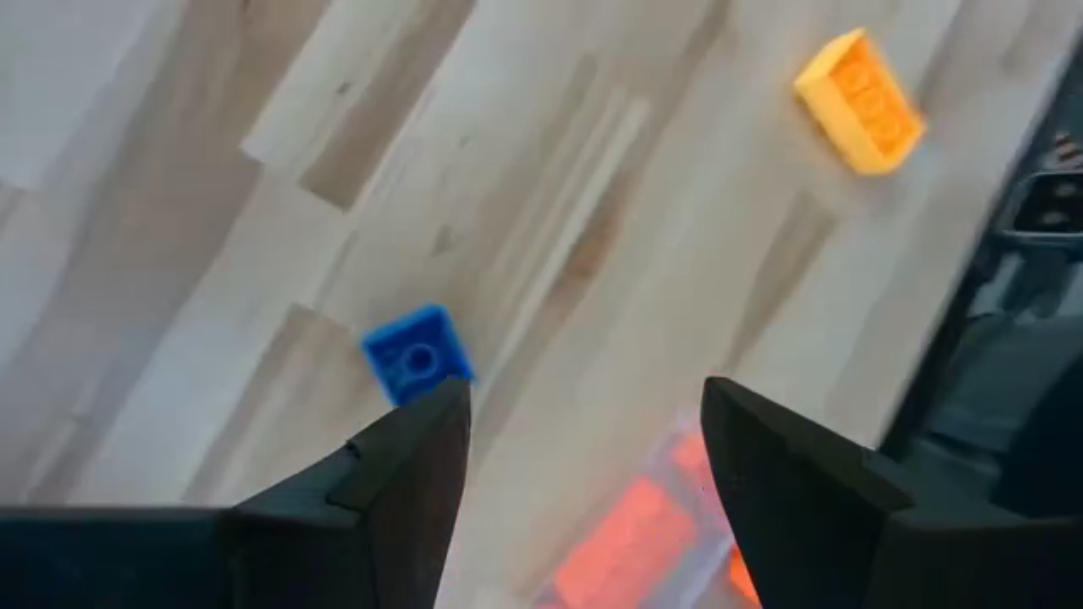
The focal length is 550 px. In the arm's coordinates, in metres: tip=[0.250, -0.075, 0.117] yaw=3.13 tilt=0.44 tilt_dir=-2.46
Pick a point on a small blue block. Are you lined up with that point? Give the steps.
Small blue block: pixel (415, 357)
Spot straight below the gripper: (465, 332)
Offset right in the image ≈ -0.023 m
Offset up in the image ≈ -0.007 m
Image right, in the arm's axes = (cos(yaw), sin(yaw)) = (cos(3.13), sin(3.13)) = (-1.000, 0.012)
Image up, in the arm's axes = (-sin(yaw), cos(yaw)) = (-0.012, -1.000)
Move = offset right · image right + offset up · image up = -0.023 · (-1.000, 0.012) + (-0.007) · (-0.012, -1.000) = (0.023, 0.007) m
Target = tip + move = (0.250, -0.075) + (0.023, 0.007) = (0.273, -0.068) m
Length of the move = √(0.023² + 0.007²) = 0.024 m
Lined up (within 0.02 m)? 0.024 ≥ 0.02, so no
